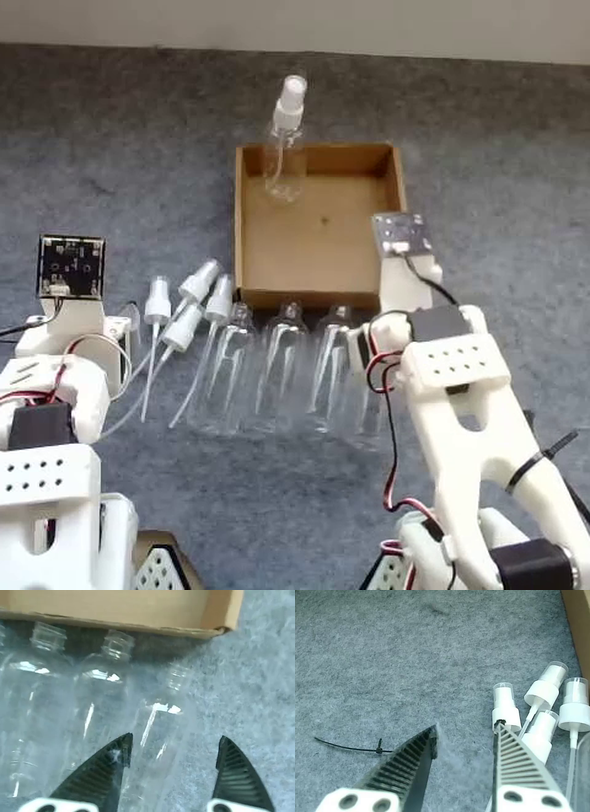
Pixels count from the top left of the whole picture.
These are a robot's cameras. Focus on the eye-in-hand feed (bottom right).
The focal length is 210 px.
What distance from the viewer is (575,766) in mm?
164

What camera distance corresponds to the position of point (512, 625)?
221mm

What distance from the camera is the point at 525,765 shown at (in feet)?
0.296

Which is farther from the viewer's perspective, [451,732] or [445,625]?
[445,625]

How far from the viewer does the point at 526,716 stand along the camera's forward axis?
185mm

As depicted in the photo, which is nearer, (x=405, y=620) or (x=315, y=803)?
(x=315, y=803)

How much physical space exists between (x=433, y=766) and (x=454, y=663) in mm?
103

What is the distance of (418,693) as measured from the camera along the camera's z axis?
0.212 meters

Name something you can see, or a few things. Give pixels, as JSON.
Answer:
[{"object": "thin black cable tie", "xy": [354, 747]}]

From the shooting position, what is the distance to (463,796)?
0.560 ft

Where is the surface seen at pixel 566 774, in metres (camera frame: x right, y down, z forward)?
(0.097, 0.057, 0.165)

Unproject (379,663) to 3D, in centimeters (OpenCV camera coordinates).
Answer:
(-7.0, -4.1, 23.4)

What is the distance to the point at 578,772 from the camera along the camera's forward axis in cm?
16.2

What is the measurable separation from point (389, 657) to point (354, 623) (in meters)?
0.076

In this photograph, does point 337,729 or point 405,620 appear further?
point 405,620

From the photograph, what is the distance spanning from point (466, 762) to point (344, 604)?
25.4cm

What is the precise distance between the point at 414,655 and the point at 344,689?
0.085m

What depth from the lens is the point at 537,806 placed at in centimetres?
6.8
